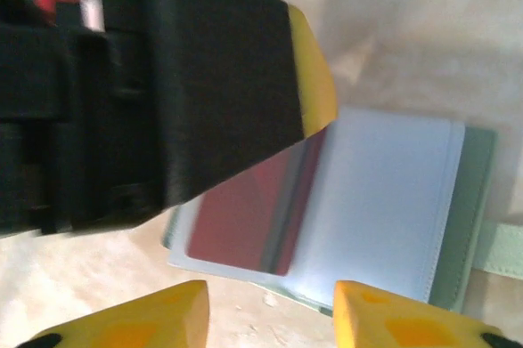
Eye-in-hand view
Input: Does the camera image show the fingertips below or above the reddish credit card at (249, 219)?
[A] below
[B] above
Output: A
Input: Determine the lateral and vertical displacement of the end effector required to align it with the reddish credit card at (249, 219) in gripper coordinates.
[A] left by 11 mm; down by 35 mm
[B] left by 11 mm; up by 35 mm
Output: A
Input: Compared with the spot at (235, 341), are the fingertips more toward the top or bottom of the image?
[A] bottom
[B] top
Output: B
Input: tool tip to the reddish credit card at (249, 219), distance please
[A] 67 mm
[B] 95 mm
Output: B
